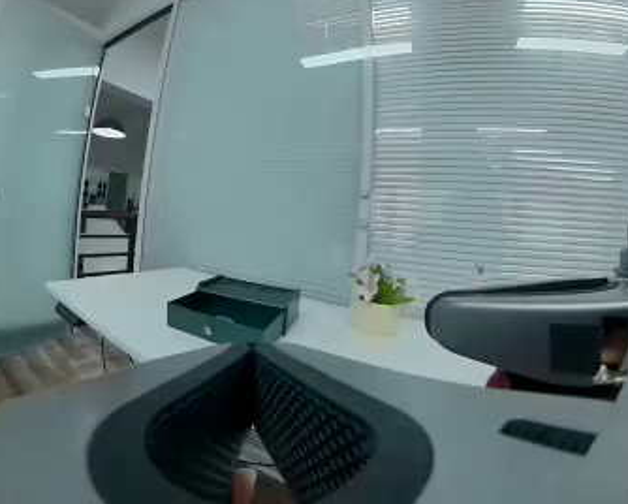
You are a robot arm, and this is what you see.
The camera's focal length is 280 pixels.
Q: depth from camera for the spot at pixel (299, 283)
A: 1.069 metres
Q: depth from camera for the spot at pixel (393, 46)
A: 0.882 metres
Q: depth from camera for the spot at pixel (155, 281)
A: 0.950 metres
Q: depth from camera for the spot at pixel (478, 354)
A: 0.117 metres
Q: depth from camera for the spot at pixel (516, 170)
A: 0.798 metres
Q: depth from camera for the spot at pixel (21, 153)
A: 1.204 metres
